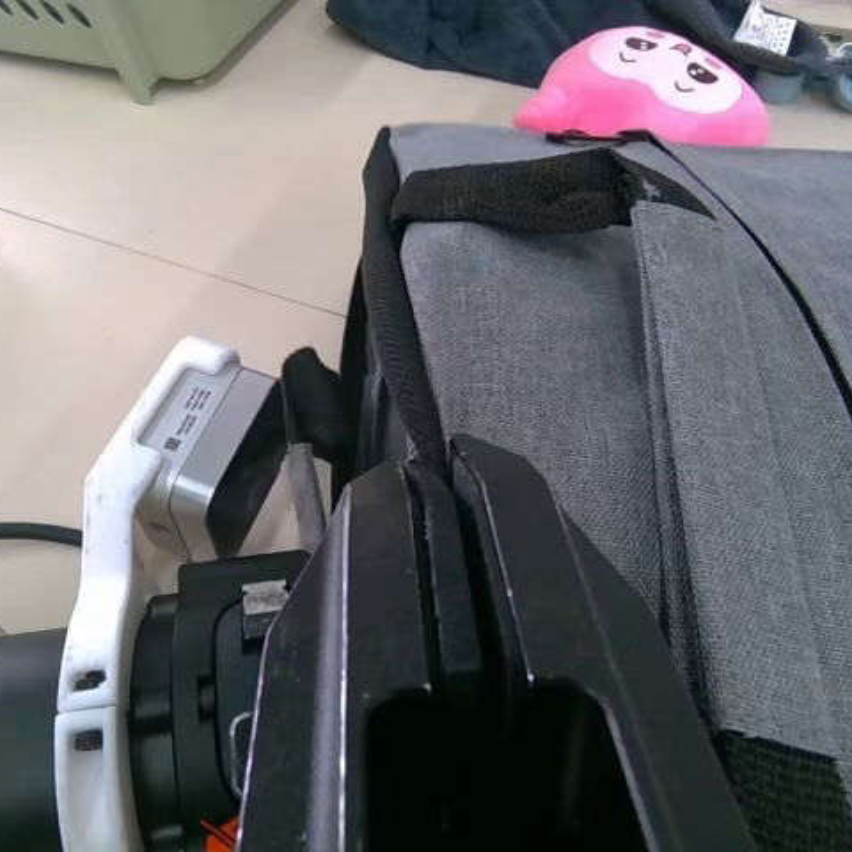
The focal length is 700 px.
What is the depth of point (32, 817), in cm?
10.9
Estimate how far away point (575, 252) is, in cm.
14.1
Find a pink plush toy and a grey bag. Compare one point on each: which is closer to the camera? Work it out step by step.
Pink plush toy: at (657, 80), depth ≈ 29.0 cm
Grey bag: at (785, 389), depth ≈ 11.6 cm
Comparison: 11.6 < 29.0
Closer: grey bag
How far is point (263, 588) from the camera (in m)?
0.125
